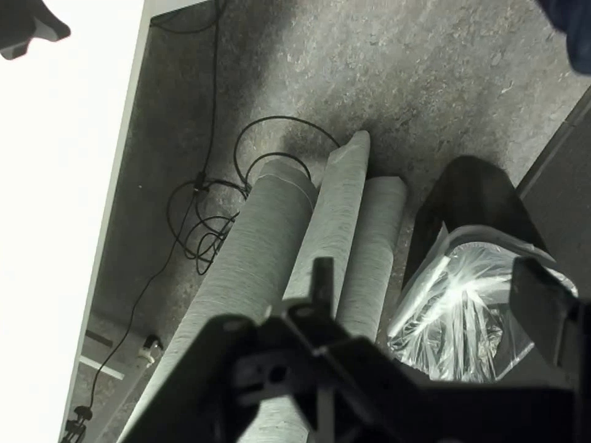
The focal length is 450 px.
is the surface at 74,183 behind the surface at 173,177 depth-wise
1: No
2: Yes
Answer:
1
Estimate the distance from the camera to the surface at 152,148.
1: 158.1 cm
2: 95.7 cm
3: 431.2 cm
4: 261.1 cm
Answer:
1
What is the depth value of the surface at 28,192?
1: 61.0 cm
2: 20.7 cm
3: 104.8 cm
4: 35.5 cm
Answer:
1
